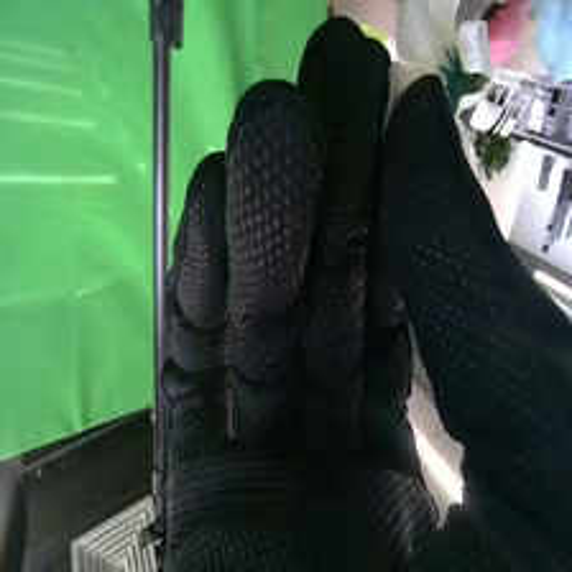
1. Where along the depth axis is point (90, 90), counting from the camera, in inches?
37.2in
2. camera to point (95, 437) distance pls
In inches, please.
90.5in
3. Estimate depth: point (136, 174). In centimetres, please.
110.0cm
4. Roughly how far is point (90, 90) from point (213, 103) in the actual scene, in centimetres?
42.4cm
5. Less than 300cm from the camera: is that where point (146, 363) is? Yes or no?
Yes
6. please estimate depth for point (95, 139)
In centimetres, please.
98.7cm
